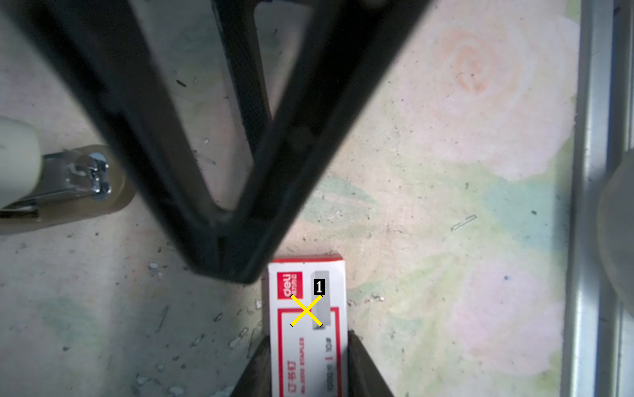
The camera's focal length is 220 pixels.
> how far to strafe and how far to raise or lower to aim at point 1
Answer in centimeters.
0.0 cm to the left, then 1.7 cm up
